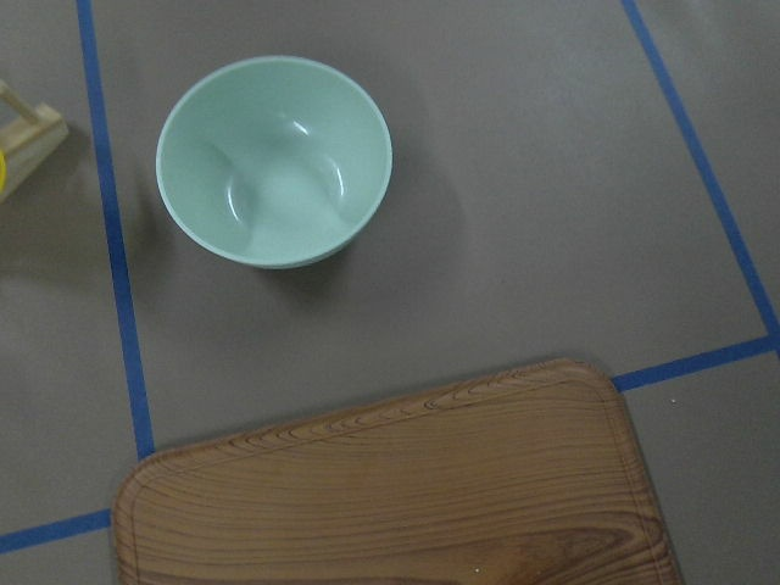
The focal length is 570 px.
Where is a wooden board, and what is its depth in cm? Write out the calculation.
Position in the image: (505, 478)
Opposite edges: (133, 472), (645, 472)
Span in pixels = 645 - 133 = 512 px
Actual span ~ 29.5 cm
Distance from the camera = focal length * actual span / span in pixels = 570 * 29.5 / 512 = 32.8 cm
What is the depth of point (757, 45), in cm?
42.9
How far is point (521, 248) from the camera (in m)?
0.38
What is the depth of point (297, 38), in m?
0.41
